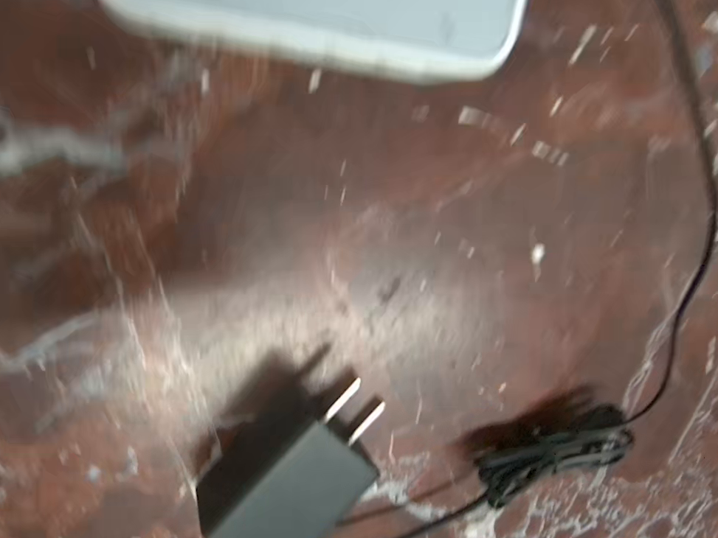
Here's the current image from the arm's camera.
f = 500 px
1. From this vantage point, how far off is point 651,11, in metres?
0.180
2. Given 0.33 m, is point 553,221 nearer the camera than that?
yes
